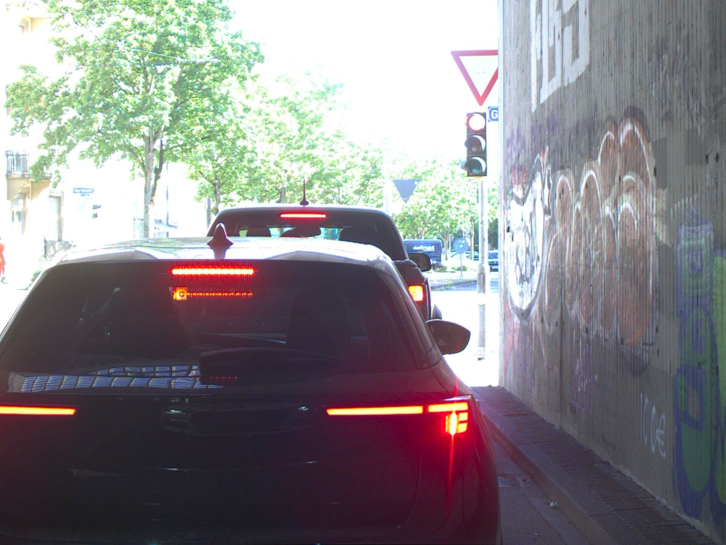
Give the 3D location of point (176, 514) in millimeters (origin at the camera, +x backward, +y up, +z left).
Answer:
(-4276, -659, 513)

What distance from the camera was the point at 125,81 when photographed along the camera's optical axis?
53976mm

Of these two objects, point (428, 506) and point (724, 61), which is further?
point (724, 61)

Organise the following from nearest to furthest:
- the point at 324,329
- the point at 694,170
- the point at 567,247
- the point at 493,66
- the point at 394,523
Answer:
1. the point at 394,523
2. the point at 324,329
3. the point at 694,170
4. the point at 567,247
5. the point at 493,66

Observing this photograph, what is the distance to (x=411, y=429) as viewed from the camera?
444 cm

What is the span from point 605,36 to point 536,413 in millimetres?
3945

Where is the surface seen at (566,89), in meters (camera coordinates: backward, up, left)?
(-12.19, 1.42, -1.60)

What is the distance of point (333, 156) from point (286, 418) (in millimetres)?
74824

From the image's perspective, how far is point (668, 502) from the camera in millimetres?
8583

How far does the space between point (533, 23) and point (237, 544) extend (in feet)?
35.1

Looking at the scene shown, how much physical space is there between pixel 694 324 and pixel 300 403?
4122 mm

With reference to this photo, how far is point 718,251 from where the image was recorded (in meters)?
7.45

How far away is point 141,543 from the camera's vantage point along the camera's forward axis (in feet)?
14.1

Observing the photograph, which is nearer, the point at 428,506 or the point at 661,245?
the point at 428,506

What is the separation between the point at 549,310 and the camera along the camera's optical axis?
13.2m

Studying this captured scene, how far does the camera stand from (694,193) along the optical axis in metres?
7.97

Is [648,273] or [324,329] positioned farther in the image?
[648,273]

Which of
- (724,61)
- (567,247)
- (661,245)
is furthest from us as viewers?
(567,247)

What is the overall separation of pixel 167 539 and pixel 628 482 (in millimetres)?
5644

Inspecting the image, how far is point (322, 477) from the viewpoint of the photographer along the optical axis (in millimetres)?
4336

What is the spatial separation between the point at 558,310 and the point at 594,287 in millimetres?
1655

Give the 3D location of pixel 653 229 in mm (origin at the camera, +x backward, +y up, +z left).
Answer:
(-9014, 246, -1685)

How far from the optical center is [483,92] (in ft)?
63.2
